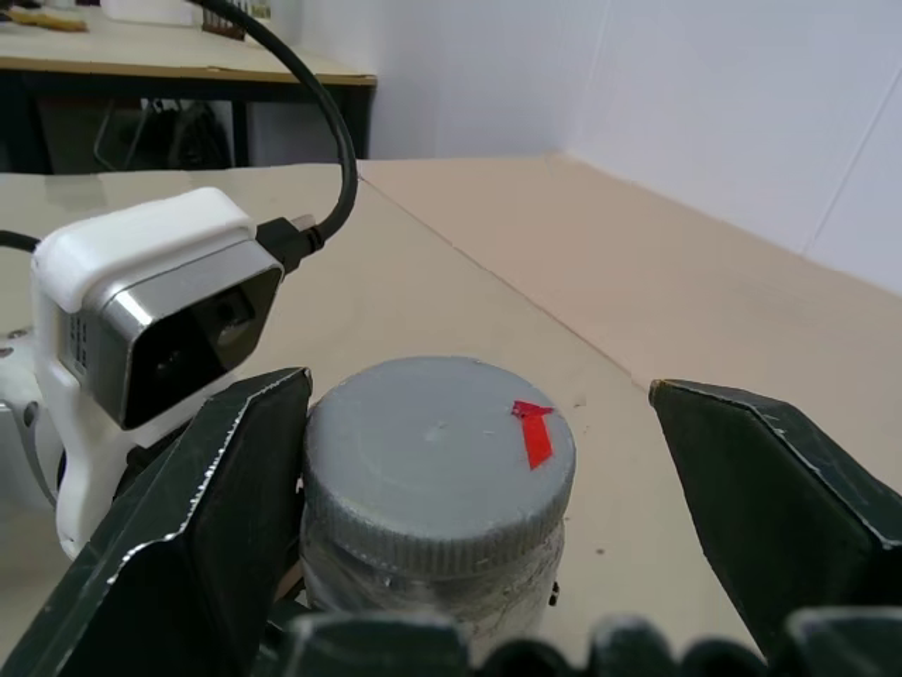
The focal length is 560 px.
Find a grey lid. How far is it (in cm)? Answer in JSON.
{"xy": [420, 483], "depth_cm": 7.7}
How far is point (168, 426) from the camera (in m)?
0.140
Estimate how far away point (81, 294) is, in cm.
10.8
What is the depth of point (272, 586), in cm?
8.4
